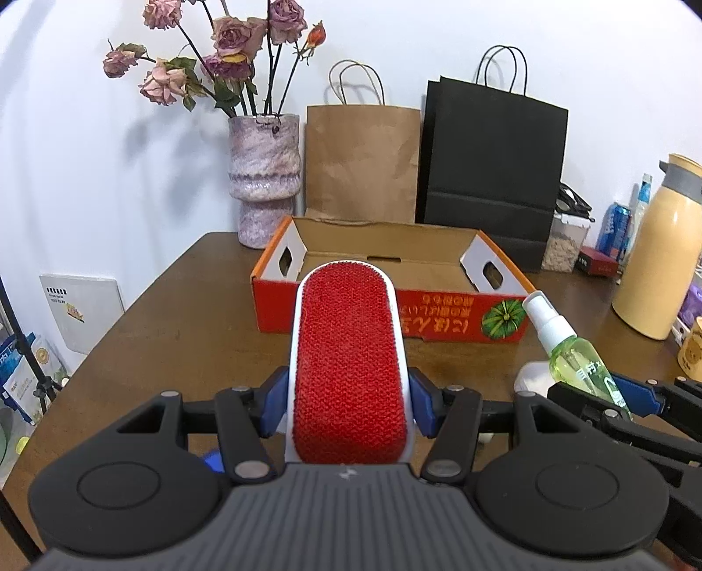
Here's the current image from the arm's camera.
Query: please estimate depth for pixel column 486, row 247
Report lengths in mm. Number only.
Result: 487
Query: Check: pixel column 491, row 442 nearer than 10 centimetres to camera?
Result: no
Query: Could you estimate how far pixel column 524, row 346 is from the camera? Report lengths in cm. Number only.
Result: 36.7
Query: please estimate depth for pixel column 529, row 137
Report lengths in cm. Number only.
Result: 45.2
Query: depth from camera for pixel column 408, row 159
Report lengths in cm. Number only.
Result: 52.9
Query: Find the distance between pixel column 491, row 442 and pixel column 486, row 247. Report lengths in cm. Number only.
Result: 33.0
